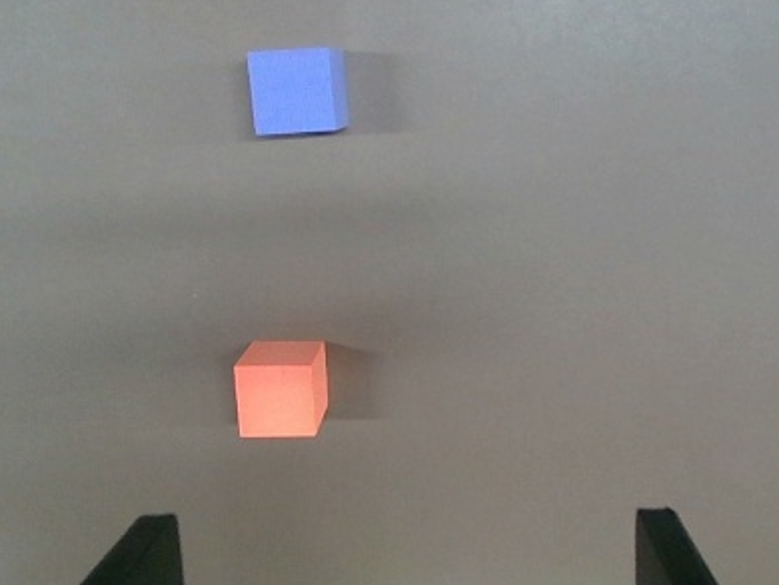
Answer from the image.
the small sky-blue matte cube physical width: 2.6 inches.
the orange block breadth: 2.8 inches.
